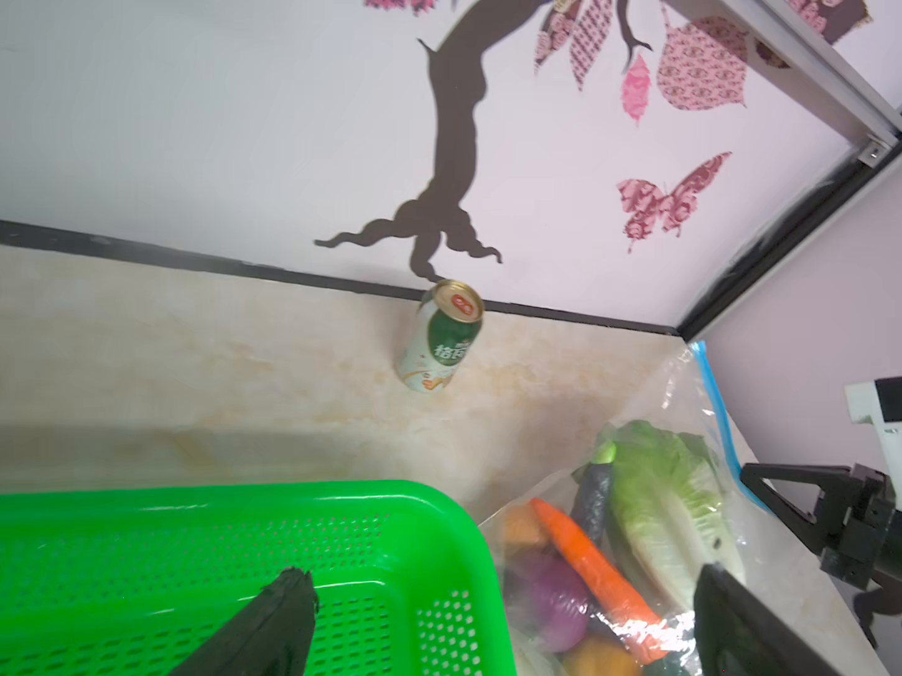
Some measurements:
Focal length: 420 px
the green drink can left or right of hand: left
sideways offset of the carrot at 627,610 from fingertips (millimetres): right by 91
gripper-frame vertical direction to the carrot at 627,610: down
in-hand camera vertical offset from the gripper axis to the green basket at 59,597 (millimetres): down by 133
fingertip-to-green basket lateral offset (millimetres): left by 247
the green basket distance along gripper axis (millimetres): 95
